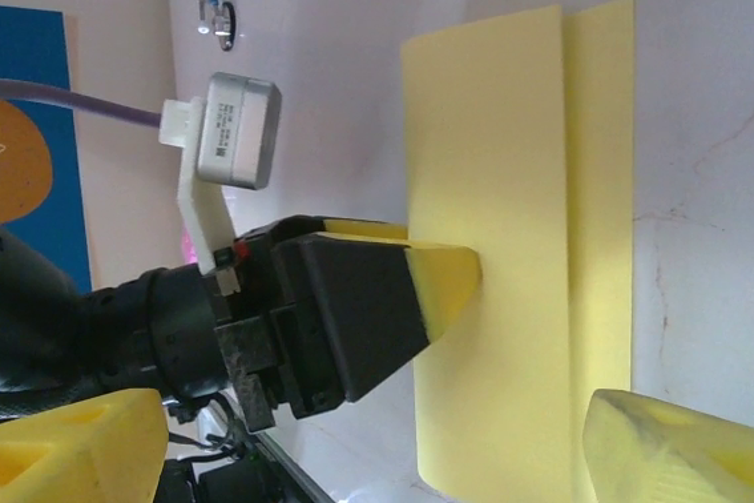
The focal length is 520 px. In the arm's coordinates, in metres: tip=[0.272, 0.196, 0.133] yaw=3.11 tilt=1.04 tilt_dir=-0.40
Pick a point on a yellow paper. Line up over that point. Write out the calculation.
Yellow paper: pixel (517, 222)
Spot straight below the gripper: (712, 309)
Gap right in the image ~ -0.070 m
Gap up in the image ~ 0.019 m
Image right, in the arm's axes = (cos(yaw), sin(yaw)) = (cos(3.11), sin(3.11)) = (-1.000, 0.032)
Image up, in the arm's axes = (-sin(yaw), cos(yaw)) = (-0.032, -1.000)
Move = gap right * image right + gap up * image up = -0.070 * (-1.000, 0.032) + 0.019 * (-0.032, -1.000) = (0.069, -0.021) m
Target = tip + move = (0.272, 0.196) + (0.069, -0.021) = (0.341, 0.175) m
Length of the move = sqrt(0.069**2 + (-0.021)**2) = 0.072 m
Lined up before the move (within 0.02 m)? 0.072 >= 0.02, so no
